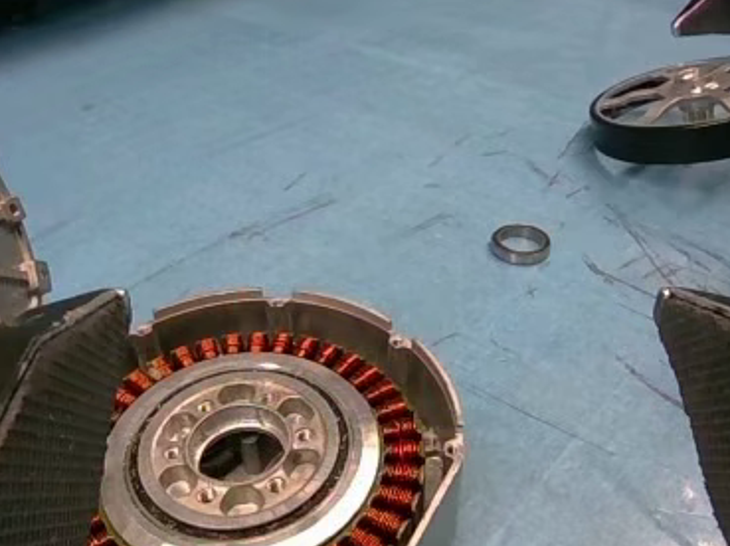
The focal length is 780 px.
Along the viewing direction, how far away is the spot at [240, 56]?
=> Approximately 44.2 centimetres.
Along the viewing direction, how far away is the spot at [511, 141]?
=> Approximately 34.1 centimetres.
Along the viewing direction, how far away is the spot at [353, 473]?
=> Approximately 15.3 centimetres.
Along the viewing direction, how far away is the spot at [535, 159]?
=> Approximately 32.8 centimetres.
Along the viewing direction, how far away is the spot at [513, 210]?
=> Approximately 29.4 centimetres.
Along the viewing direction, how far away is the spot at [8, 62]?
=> Approximately 45.2 centimetres.
